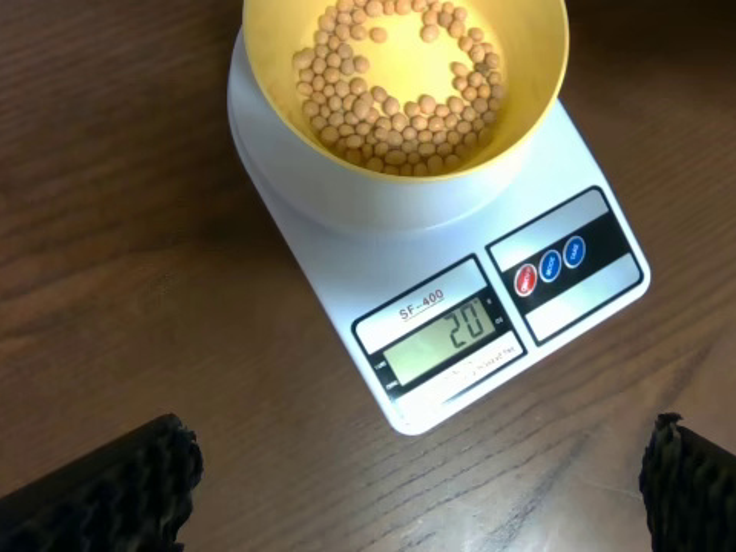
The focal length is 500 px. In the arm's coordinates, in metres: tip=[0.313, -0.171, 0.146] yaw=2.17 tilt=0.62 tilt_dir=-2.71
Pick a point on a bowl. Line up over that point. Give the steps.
Bowl: pixel (523, 25)
Where the gripper would land: (388, 396)
Offset right in the picture ≈ 0.049 m
Offset up in the picture ≈ 0.154 m
Picture right, in the arm's axes = (cos(yaw), sin(yaw)) = (cos(2.17), sin(2.17)) = (-0.564, 0.826)
Picture up, in the arm's axes = (-sin(yaw), cos(yaw)) = (-0.826, -0.564)
Move = offset right × picture right + offset up × picture up = 0.049 × (-0.564, 0.826) + 0.154 × (-0.826, -0.564) = (-0.155, -0.046) m
New position = tip + move = (0.313, -0.171) + (-0.155, -0.046) = (0.158, -0.217) m
Length of the move = √((-0.155)² + (-0.046)²) = 0.162 m
Already lined up (within 0.02 m)? 0.162 ≥ 0.02, so no
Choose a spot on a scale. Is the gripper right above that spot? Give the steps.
Scale: pixel (456, 299)
Where the gripper would land: (388, 396)
Offset right in the picture ≈ 0.030 m
Offset up in the picture ≈ 0.045 m
Picture right, in the arm's axes = (cos(yaw), sin(yaw)) = (cos(2.17), sin(2.17)) = (-0.564, 0.826)
Picture up, in the arm's axes = (-sin(yaw), cos(yaw)) = (-0.826, -0.564)
Move = offset right × picture right + offset up × picture up = 0.030 × (-0.564, 0.826) + 0.045 × (-0.826, -0.564) = (-0.054, -0.001) m
New position = tip + move = (0.313, -0.171) + (-0.054, -0.001) = (0.259, -0.172) m
Length of the move = √((-0.054)² + (-0.001)²) = 0.054 m
Lined up (within 0.02 m)? 0.054 ≥ 0.02, so no
